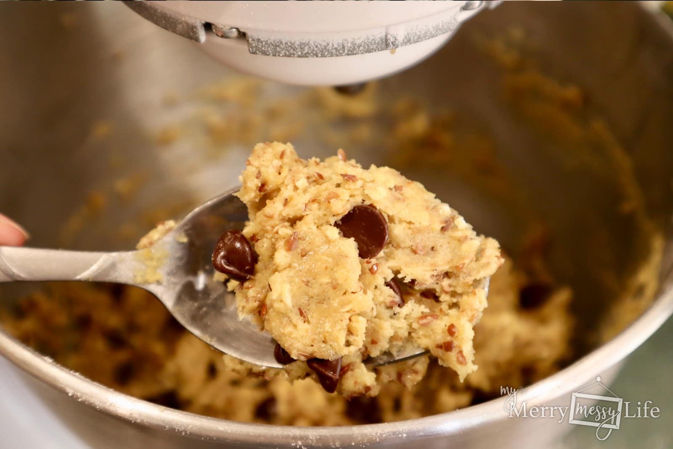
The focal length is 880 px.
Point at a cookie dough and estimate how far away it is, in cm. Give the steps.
Pixel: (353, 267)
Opposite edges: (237, 195), (474, 324)
Span in the image = sqrt((474 - 237)^2 + (324 - 195)^2) = 270 px
Actual span: about 5.3 cm
Depth = focal length * actual span / span in the image = 880 * 5.3 / 270 = 17.3 cm
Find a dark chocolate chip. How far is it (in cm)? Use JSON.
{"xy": [365, 229], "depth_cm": 17.0}
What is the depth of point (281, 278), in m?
0.17
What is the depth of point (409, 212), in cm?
17.7
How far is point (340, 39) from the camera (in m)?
0.14
